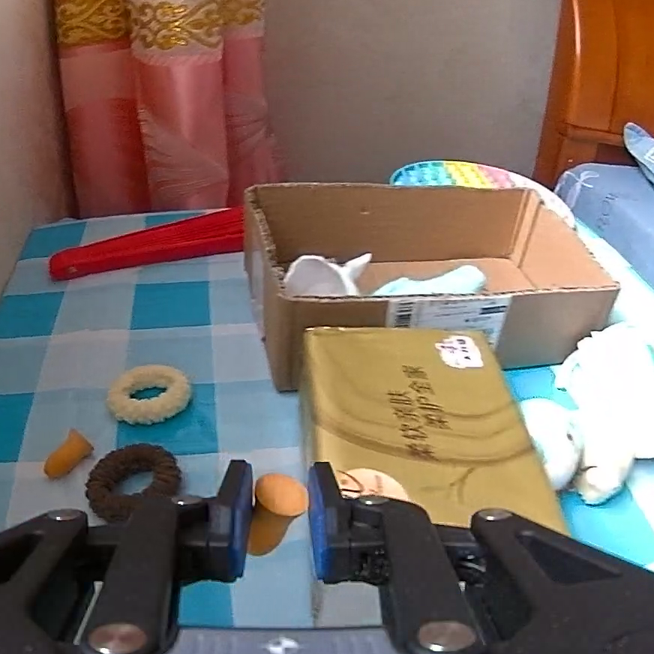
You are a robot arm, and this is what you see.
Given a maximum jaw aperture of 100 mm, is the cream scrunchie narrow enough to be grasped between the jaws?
yes
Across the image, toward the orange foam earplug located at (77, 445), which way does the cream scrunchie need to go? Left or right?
left
